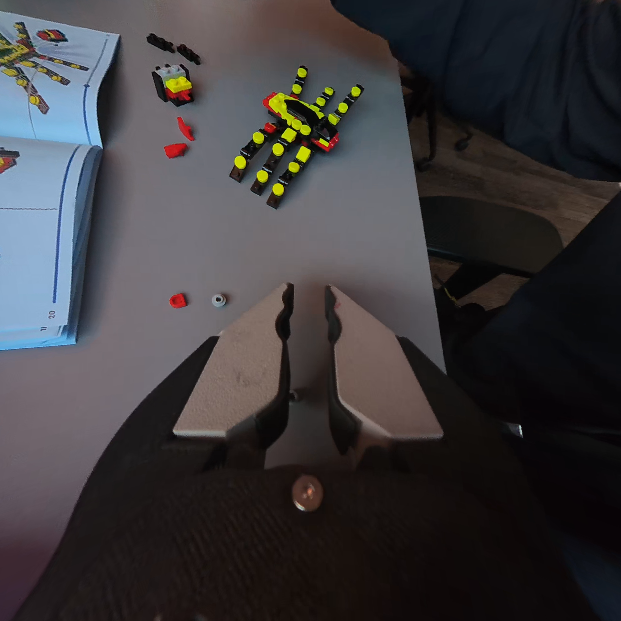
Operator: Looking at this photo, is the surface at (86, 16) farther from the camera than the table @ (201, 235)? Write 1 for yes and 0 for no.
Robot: 1
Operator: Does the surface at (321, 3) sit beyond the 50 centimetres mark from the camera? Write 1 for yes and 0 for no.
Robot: 0
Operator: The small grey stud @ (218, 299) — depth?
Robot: 16.0 centimetres
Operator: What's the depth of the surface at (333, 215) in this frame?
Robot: 20.5 centimetres
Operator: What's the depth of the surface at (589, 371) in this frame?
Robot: 15.8 centimetres
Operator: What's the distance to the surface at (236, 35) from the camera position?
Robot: 25.6 centimetres
